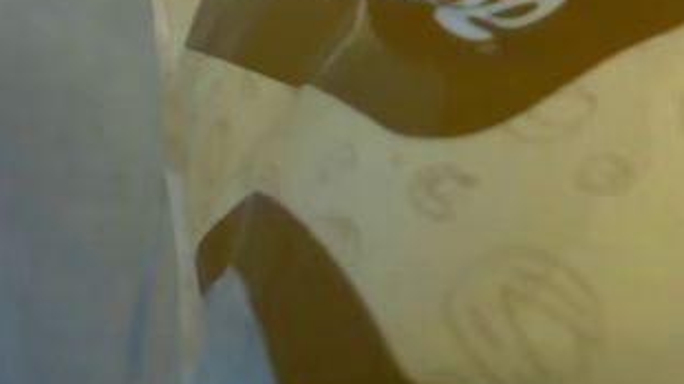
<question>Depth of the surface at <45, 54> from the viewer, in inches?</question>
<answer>Approximately 7.0 in</answer>
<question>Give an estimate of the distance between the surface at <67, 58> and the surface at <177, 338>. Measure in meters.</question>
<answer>Approximately 0.089 m</answer>
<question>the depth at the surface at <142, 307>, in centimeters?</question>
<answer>Approximately 21.1 cm</answer>
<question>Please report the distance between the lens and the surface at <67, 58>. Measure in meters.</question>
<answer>Approximately 0.181 m</answer>
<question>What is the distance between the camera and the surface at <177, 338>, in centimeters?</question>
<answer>Approximately 22.1 cm</answer>
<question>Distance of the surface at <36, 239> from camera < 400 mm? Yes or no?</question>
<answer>Yes</answer>
